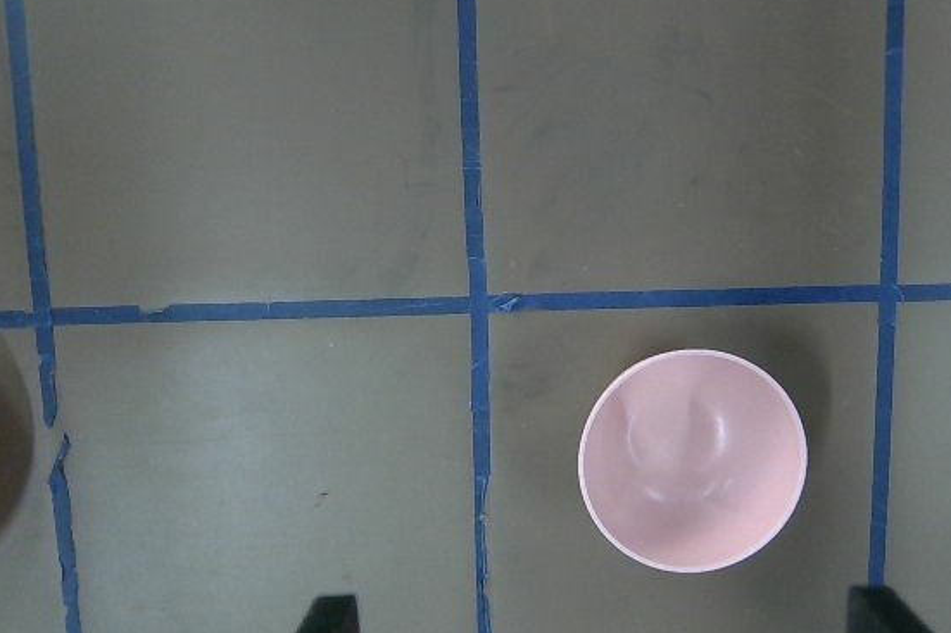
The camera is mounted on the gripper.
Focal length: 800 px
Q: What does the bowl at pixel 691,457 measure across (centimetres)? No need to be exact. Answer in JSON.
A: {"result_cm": 12}
